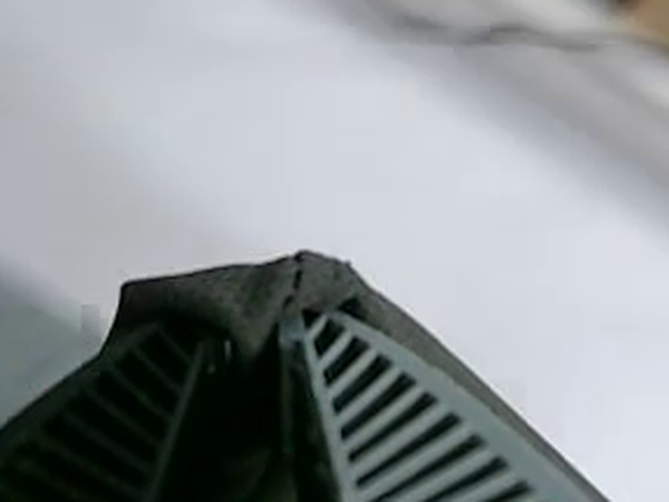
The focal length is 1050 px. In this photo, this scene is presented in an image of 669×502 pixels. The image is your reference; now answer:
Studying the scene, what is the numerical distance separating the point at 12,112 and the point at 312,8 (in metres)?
0.156

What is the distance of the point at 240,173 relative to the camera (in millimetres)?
495

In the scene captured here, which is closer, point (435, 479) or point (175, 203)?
point (435, 479)

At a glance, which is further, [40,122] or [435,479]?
[40,122]

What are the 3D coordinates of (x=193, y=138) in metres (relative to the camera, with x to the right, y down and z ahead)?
(-0.066, -0.053, 0.491)

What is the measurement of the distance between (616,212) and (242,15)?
0.190 meters

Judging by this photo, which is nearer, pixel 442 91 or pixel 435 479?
pixel 435 479

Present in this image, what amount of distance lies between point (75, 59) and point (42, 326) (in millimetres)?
135

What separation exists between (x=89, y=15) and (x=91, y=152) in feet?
0.223

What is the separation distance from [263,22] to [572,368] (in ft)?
0.723

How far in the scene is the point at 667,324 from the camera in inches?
19.79

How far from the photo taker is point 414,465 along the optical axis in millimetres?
100

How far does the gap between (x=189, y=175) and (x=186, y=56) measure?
0.059 meters

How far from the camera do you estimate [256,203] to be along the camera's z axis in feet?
1.644

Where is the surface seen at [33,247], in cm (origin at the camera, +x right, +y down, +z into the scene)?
(-15.2, -0.2, 53.0)

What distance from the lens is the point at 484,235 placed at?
49.4 centimetres

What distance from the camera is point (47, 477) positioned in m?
0.097

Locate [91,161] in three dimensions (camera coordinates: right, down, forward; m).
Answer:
(-0.117, -0.043, 0.505)

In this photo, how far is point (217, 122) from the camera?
0.485m

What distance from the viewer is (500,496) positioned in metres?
0.095

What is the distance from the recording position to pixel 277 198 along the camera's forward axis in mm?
499
